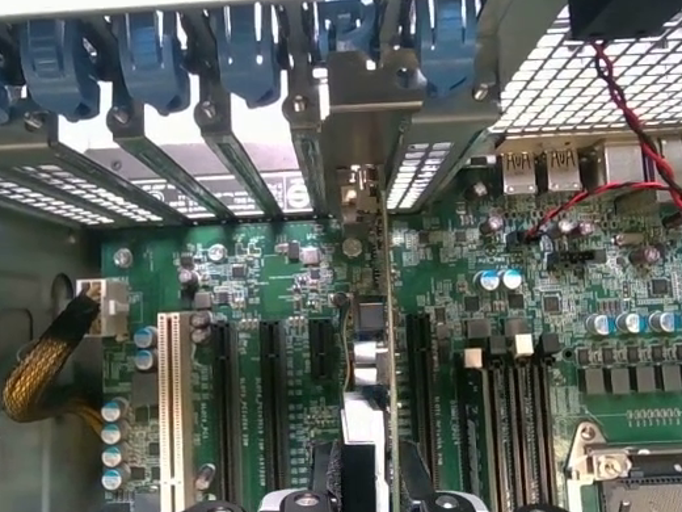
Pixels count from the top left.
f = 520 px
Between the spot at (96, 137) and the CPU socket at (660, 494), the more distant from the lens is the CPU socket at (660, 494).
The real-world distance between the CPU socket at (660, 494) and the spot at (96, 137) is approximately 24 cm.
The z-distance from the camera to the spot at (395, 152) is 14 cm.
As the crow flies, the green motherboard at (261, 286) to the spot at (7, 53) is 13 cm.
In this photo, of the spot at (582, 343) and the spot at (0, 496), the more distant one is the spot at (582, 343).
